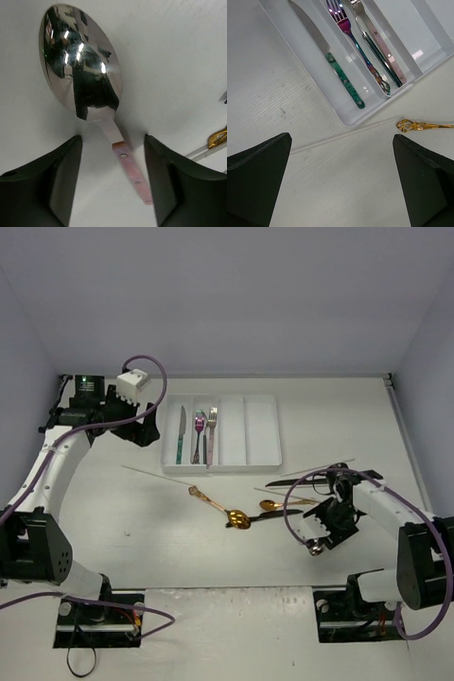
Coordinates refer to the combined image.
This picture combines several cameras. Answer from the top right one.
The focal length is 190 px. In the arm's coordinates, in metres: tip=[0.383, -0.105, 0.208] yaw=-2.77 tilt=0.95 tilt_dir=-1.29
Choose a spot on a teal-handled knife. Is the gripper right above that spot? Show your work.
Teal-handled knife: pixel (344, 84)
Going straight down, the gripper lands at: (333, 131)
Offset right in the picture ≈ 0.020 m
Offset up in the picture ≈ 0.084 m
Picture right, in the arm's axes = (cos(yaw), sin(yaw)) = (cos(-2.77), sin(-2.77)) = (-0.932, -0.363)
Picture up, in the arm's axes = (-sin(yaw), cos(yaw)) = (0.363, -0.932)
Move = offset right × picture right + offset up × picture up = 0.020 × (-0.932, -0.363) + 0.084 × (0.363, -0.932) = (0.012, -0.086) m
Target = tip + move = (0.383, -0.105) + (0.012, -0.086) = (0.395, -0.191) m
Length of the move = √(0.012² + (-0.086)²) = 0.087 m
Lined up (within 0.02 m)? 0.087 ≥ 0.02, so no
